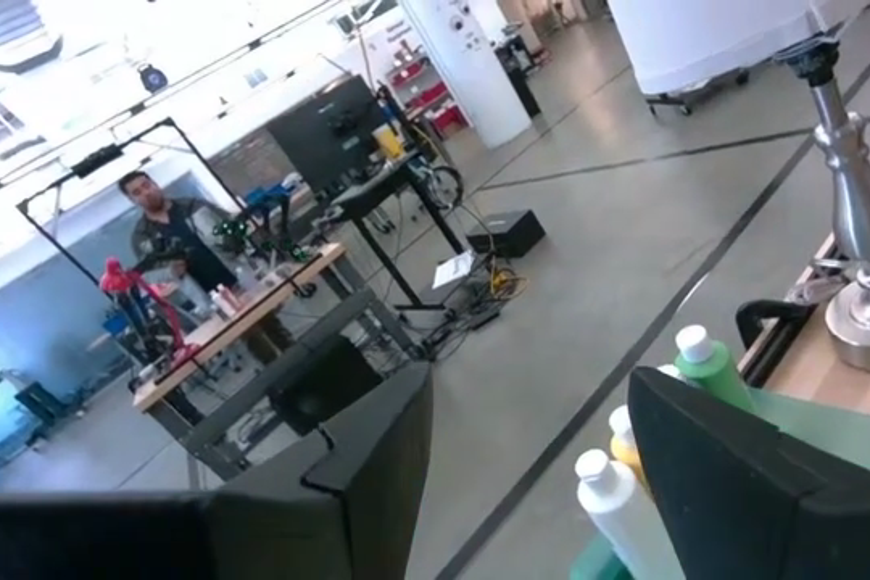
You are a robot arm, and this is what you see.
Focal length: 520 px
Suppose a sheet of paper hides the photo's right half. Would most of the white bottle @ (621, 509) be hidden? Yes
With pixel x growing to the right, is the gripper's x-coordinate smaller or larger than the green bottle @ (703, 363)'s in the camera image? Smaller
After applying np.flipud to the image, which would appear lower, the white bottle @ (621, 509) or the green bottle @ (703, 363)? The green bottle
